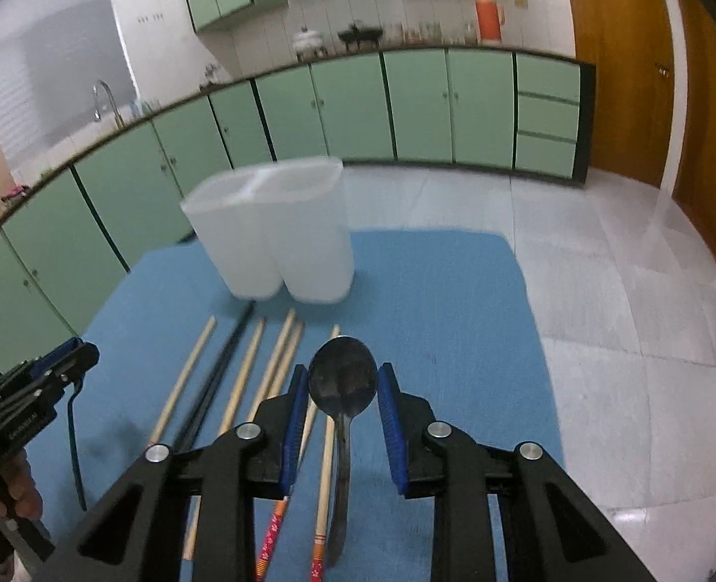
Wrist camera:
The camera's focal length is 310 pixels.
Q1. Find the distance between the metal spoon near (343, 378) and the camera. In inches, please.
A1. 4.6 in

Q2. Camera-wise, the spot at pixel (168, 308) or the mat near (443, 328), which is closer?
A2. The mat near (443, 328)

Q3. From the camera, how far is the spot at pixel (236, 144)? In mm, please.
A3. 1726 mm

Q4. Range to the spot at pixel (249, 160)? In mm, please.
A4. 1874 mm

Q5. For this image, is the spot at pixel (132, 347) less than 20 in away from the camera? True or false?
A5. True

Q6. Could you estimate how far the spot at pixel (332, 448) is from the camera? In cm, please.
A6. 19.4 cm

